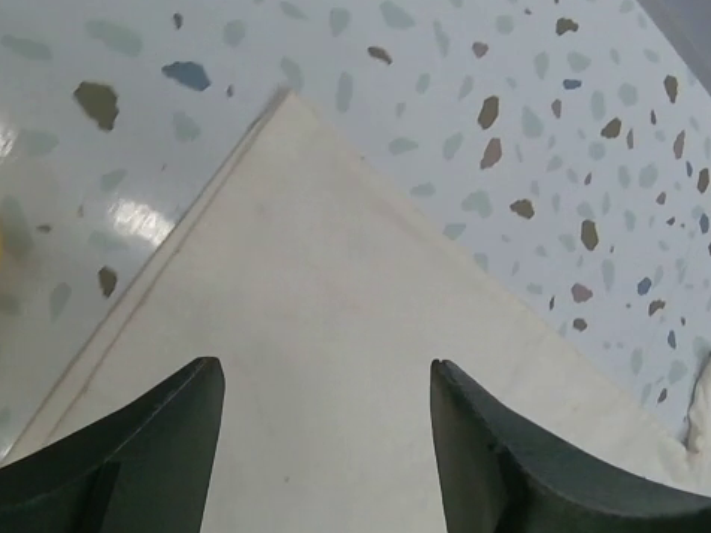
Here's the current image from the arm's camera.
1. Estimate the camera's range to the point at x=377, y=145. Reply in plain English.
Measured from the camera, the point at x=377, y=145 is 0.293 meters away.
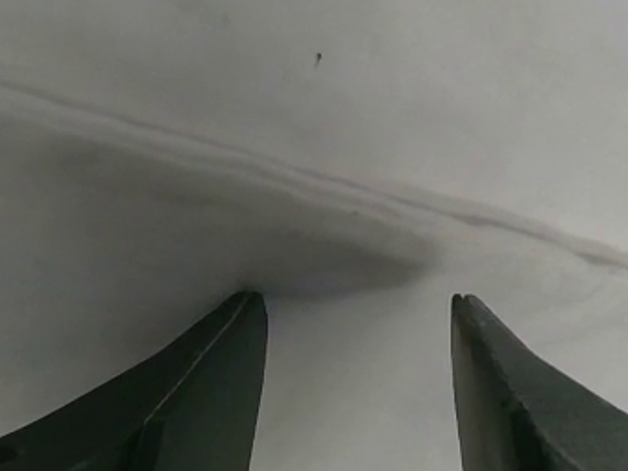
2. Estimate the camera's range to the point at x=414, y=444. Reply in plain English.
Measured from the camera, the point at x=414, y=444 is 0.196 meters away.
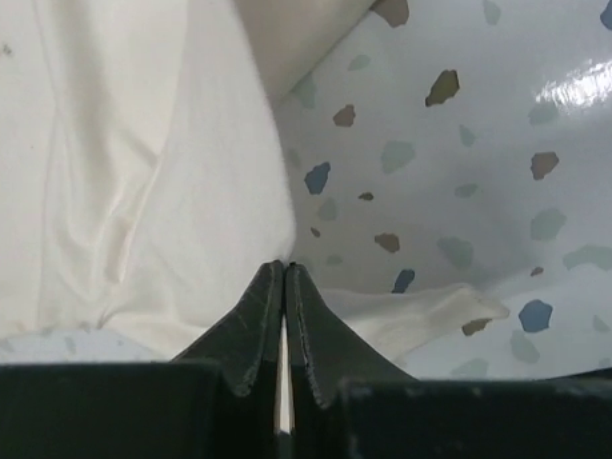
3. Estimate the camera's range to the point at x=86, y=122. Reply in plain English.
Measured from the camera, the point at x=86, y=122 is 0.247 meters away.
